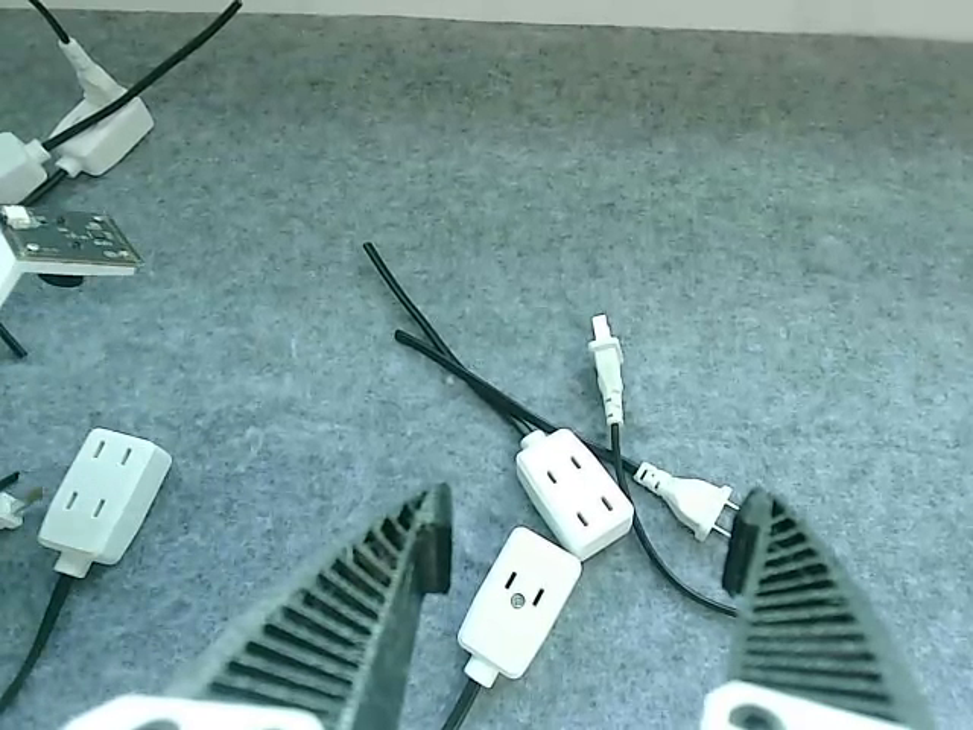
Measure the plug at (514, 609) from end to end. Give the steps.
Actual size ≈ 5.4 cm
Opposite edges: (475, 680), (551, 543)
Apparent size = √((551 - 475)² + (680 - 543)²) = 157 px
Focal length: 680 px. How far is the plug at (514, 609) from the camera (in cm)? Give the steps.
Depth = focal length · actual size / apparent size = 680 · 5.4 / 157 = 23.4 cm
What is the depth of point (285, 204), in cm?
35.1
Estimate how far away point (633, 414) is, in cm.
30.7
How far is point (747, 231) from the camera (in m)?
0.361
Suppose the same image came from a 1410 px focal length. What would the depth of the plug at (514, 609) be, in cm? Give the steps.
Depth = focal length · actual size / apparent size = 1410 · 5.4 / 157 = 48.5 cm
